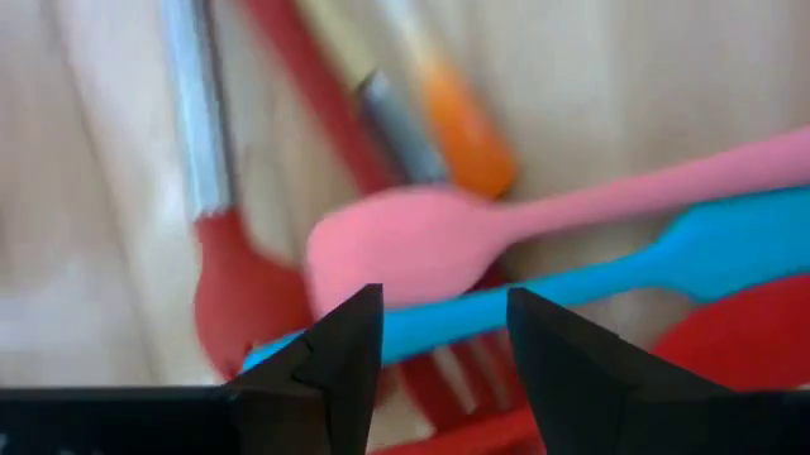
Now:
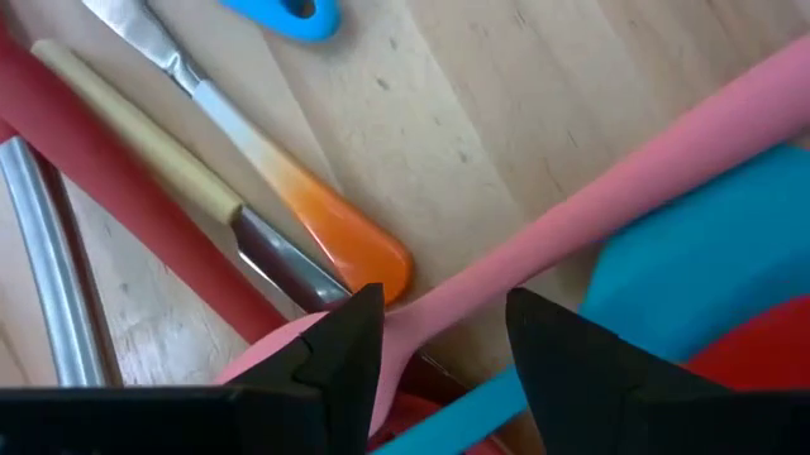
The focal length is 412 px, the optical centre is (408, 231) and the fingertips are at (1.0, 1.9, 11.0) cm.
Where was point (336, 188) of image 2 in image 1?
[470, 85]
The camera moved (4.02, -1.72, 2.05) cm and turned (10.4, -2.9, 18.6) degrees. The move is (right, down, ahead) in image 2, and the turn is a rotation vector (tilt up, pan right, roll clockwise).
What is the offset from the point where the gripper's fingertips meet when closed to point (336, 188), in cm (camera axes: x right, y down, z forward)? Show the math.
In image 1: (470, 85)
Lens distortion: small
Corrected for the turn = (470, 85) rotated by (-10.4, 2.9, -18.6) degrees = (451, 148)
Disparity in x = 451 − 336 = 115 px
Pixels from centre = 451 − 408 = 43 px
Depth = (focal length × move right − pixels from centre × move ahead) / disparity = (412 × 4.02 − 43 × 2.05) / 115 = (1656.24 − 88.15) / 115 = 1568.09 / 115 = 13.6 cm
Right of the camera = (x − centre x) × depth / focal length = (336 − 408) × 13.6 / 412 = -2.4 cm
Down from the camera = (y − centre y) × depth / focal length = (188 − 231) × 13.6 / 412 = -1.4 cm
From the fingertips = (right, down, depth) − fingertips = (-2.4, -1.4, 13.6) − (1.0, 1.9, 11.0) = (-3.4, -3.3, 2.6) cm
Between the fingers? no
